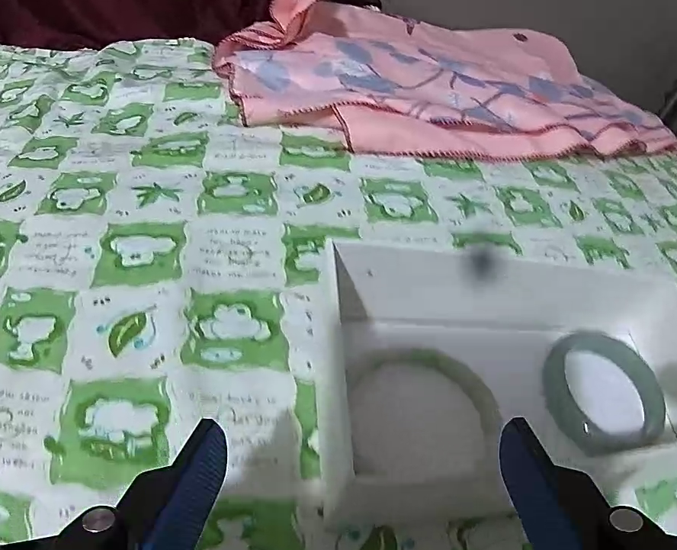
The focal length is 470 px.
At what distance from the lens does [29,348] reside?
0.164 metres

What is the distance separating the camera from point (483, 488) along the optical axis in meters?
0.129

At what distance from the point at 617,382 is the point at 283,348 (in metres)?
0.162

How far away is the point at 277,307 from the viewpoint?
205mm

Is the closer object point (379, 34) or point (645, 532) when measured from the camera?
point (645, 532)

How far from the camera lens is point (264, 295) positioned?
208 millimetres

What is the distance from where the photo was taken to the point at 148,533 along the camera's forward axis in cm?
6.9

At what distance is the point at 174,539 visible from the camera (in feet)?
0.245

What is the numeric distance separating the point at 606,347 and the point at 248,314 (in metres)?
0.175

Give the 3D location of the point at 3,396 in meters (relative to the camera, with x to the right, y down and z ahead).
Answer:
(-0.133, 0.045, 0.147)

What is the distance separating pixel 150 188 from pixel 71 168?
0.064 metres

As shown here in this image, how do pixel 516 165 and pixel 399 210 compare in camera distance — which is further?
pixel 516 165

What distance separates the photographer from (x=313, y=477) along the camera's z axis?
152 mm

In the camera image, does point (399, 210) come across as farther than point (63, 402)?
Yes

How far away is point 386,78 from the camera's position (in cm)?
38.1

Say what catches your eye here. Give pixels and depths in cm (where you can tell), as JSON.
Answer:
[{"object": "open white box", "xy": [356, 291], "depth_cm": 18.7}, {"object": "folded pink floral cloth", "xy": [432, 92]}]

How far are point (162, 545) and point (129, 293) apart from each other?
5.73 inches

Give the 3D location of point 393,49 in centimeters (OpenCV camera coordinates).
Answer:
(5.6, -24.4, 46.6)
